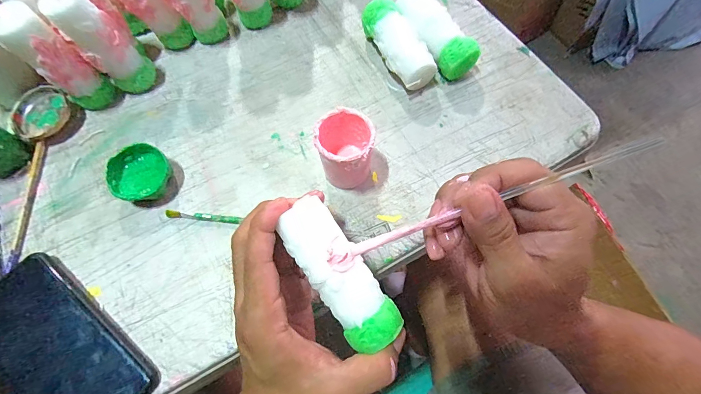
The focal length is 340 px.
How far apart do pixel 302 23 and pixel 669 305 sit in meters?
1.327

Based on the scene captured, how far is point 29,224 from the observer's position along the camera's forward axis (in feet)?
1.072

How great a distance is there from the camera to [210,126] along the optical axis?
0.365 meters

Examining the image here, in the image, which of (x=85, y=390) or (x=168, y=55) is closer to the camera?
(x=85, y=390)

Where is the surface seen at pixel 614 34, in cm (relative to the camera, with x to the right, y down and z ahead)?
(99.9, -61.3, 129.2)

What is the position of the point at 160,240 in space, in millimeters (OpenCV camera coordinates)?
(-175, 40, 315)

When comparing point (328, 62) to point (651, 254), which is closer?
point (328, 62)

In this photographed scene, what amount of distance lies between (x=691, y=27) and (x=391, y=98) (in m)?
1.728

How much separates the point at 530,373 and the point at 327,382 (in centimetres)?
37.7

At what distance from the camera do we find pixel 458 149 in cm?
34.8

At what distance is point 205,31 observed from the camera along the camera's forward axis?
1.292 feet

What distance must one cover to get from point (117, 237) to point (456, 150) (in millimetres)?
337

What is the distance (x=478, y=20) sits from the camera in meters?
0.419

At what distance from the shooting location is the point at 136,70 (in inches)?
14.28

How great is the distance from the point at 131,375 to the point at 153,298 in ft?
0.196

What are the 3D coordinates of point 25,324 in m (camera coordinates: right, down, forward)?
(-0.263, 0.103, 0.277)

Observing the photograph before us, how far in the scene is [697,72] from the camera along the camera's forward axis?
140.4 cm

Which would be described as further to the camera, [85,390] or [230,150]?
[230,150]

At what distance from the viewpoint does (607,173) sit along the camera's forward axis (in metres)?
1.137

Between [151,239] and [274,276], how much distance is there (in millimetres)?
166

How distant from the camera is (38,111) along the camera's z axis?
362 mm

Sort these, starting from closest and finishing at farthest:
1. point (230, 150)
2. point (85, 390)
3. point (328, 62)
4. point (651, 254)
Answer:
1. point (85, 390)
2. point (230, 150)
3. point (328, 62)
4. point (651, 254)

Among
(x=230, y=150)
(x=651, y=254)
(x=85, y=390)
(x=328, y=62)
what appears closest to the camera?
(x=85, y=390)
